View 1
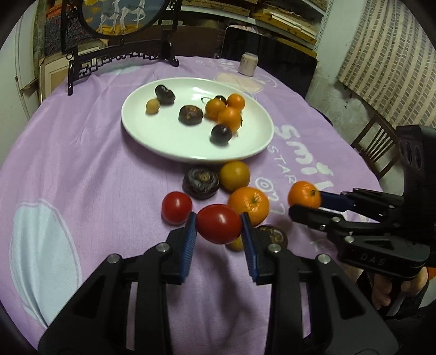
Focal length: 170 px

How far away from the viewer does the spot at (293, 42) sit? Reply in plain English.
It's roughly 103.6 centimeters from the lens.

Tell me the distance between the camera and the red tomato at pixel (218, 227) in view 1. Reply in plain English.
10.1 centimeters, roughly.

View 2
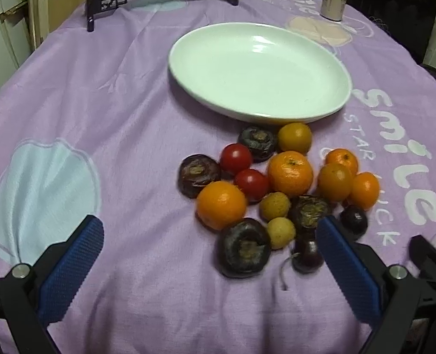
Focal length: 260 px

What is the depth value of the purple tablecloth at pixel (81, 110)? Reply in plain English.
Maybe 28.8 centimeters.

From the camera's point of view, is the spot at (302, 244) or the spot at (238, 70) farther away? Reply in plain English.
The spot at (238, 70) is further.

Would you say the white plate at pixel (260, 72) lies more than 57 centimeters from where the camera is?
no

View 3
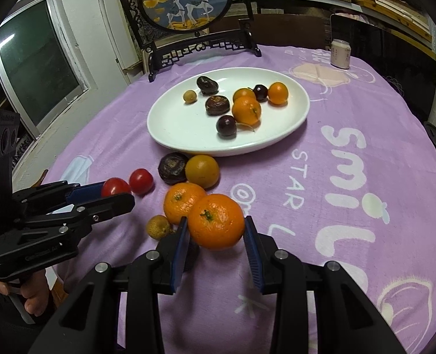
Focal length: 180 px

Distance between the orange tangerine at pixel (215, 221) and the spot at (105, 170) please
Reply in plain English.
About 23.3 centimeters, straight-line.

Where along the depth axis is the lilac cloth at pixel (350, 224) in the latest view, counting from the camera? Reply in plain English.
The depth is 13.4 centimeters.

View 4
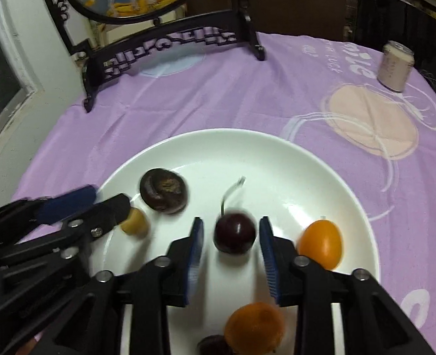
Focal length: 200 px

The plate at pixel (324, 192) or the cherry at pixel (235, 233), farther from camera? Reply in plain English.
The plate is more distant.

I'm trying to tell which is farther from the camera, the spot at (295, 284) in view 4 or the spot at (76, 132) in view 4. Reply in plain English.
Farther: the spot at (76, 132) in view 4

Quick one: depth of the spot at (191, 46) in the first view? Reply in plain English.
It's about 94.7 centimeters away.

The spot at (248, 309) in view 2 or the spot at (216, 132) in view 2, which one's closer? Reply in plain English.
That's the spot at (248, 309) in view 2.

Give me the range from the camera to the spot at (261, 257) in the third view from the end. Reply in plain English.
Somewhere near 18.3 centimeters.

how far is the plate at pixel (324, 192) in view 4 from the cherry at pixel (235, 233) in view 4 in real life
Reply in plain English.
Around 9.1 centimeters.

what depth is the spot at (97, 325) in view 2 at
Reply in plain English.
Around 15.2 centimeters.

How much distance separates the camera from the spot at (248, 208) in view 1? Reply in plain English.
About 15.8 centimeters from the camera.

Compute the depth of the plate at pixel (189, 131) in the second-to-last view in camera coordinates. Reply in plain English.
25.6 centimeters.

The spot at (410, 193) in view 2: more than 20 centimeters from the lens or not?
yes

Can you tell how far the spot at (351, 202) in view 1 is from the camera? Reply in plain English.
13.2 centimeters.

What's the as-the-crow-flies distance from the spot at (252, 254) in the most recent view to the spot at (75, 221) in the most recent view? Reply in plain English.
Roughly 12.8 centimeters in a straight line.

